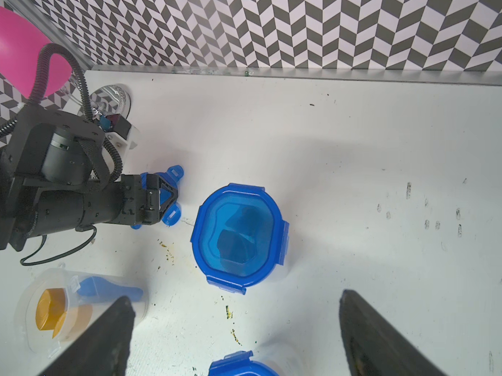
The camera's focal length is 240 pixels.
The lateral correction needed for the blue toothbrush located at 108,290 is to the left.
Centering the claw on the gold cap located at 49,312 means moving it 205 millimeters to the left and 177 millimeters down.
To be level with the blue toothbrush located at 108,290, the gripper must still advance 151 millimeters.
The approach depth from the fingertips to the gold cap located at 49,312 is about 118 millimeters.
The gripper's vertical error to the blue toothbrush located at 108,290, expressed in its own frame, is 182 millimeters down.
